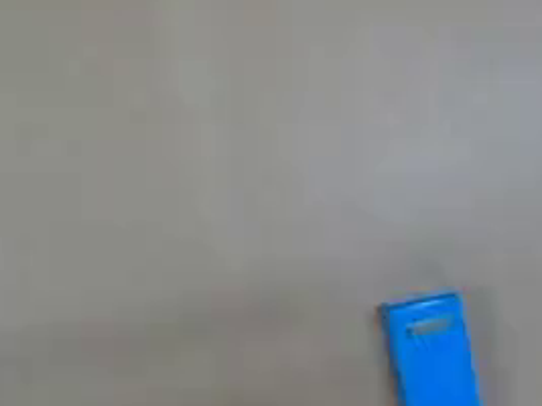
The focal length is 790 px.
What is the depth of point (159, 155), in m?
0.565
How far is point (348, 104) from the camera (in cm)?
56.2
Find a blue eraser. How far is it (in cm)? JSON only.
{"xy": [429, 346], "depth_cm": 54.9}
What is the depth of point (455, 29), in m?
0.556
